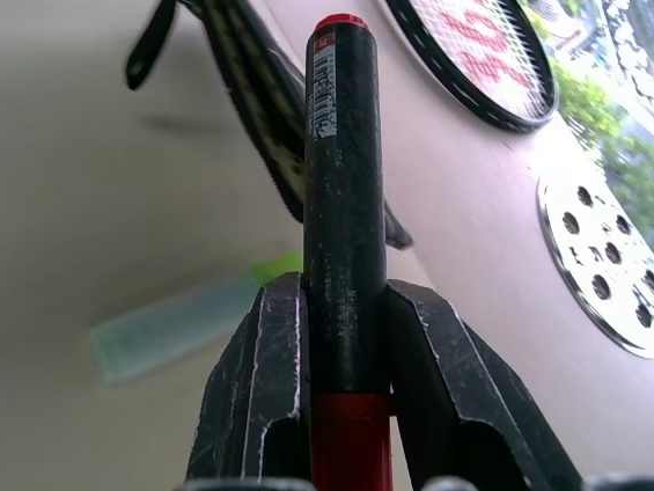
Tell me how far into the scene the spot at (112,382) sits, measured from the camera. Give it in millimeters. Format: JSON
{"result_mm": 170}

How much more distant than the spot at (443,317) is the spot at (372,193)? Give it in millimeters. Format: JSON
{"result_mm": 23}

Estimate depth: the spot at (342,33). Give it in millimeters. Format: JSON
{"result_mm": 113}

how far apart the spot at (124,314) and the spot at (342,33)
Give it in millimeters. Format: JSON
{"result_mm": 137}

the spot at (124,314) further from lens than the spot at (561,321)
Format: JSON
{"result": false}

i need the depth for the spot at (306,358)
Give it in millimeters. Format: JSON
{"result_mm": 68}

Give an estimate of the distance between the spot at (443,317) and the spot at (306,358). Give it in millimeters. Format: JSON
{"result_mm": 25}

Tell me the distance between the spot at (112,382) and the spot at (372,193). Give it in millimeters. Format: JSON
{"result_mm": 131}

